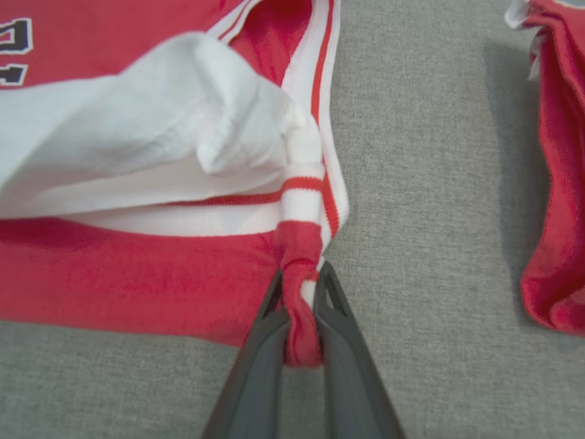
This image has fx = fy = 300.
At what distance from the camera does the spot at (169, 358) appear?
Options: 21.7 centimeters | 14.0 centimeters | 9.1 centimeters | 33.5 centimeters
9.1 centimeters
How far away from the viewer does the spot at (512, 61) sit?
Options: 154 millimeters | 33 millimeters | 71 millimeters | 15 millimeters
154 millimeters
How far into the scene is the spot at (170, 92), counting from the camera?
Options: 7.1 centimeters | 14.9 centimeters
7.1 centimeters
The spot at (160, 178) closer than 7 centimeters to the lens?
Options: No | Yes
No
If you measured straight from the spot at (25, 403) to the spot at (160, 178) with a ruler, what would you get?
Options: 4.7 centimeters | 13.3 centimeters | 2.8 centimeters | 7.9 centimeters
7.9 centimeters
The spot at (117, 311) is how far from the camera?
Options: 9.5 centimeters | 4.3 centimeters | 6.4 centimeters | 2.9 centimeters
9.5 centimeters
